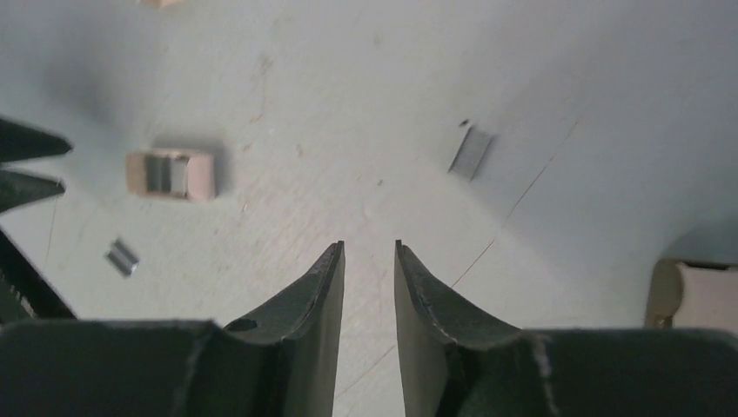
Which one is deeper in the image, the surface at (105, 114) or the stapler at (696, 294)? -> The surface at (105, 114)
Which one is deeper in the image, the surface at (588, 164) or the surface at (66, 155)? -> The surface at (66, 155)
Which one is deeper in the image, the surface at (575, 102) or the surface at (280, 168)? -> The surface at (280, 168)
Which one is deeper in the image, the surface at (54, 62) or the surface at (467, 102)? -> The surface at (54, 62)
